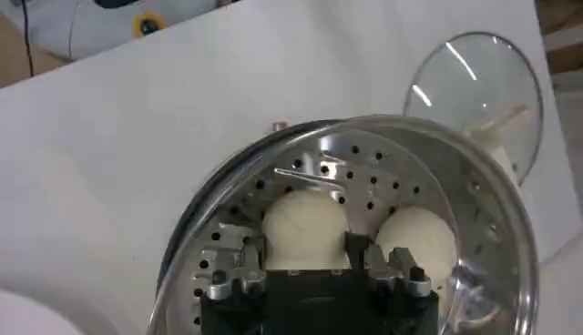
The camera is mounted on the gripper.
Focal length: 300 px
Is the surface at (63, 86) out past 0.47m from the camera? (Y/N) N
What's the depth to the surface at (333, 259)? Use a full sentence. Judging by eye, the surface at (333, 259) is 0.204m from the camera.
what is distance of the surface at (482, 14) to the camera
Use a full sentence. The surface at (482, 14) has a depth from the camera of 0.481m.
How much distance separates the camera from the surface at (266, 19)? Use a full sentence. From where the picture was taken, the surface at (266, 19) is about 0.376m away.
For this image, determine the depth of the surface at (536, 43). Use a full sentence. From where the picture was taken, the surface at (536, 43) is about 0.522m away.
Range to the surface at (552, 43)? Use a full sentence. From the lens, the surface at (552, 43) is about 1.065m away.
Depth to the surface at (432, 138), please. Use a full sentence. From the lens, the surface at (432, 138) is about 0.224m away.
